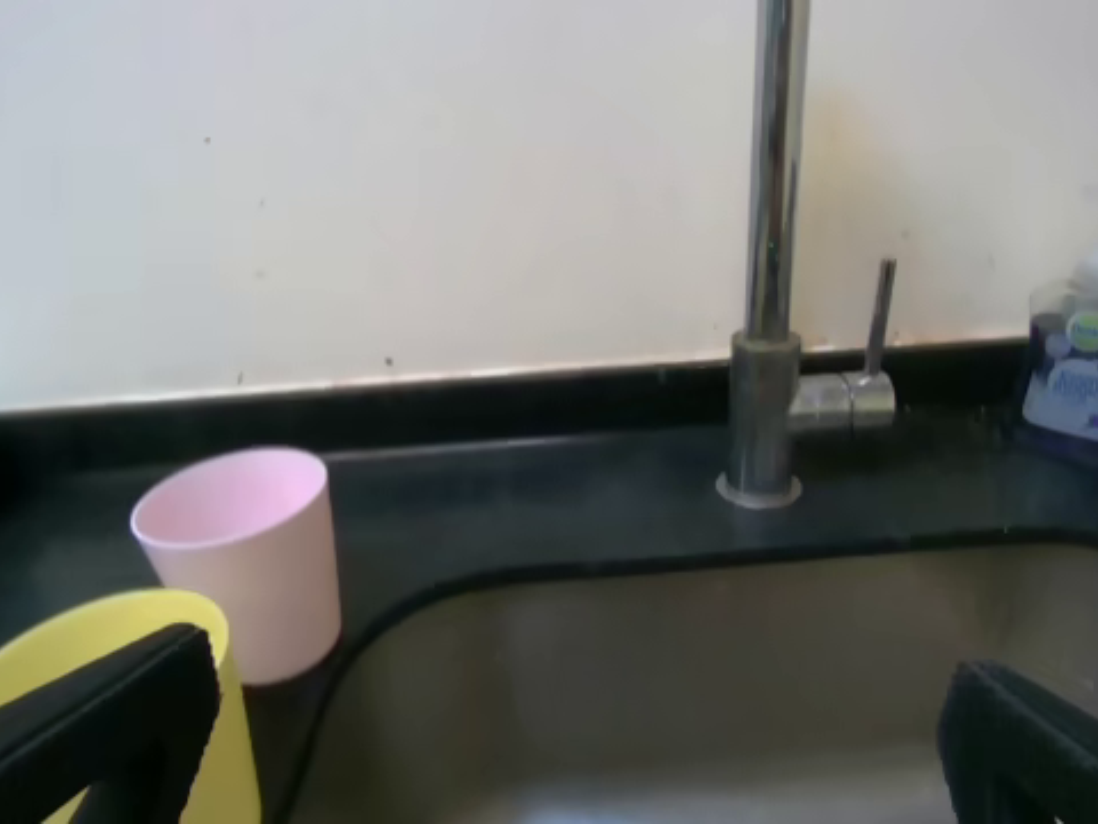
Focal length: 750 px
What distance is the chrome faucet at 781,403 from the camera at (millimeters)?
Approx. 415 mm.
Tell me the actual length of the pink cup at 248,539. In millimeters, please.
Approx. 99 mm.
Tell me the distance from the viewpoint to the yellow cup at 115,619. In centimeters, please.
Approx. 25.2 cm.
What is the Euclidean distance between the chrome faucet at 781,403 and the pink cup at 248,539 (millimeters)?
Approx. 277 mm.
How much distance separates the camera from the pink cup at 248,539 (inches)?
Approx. 11.3 in.
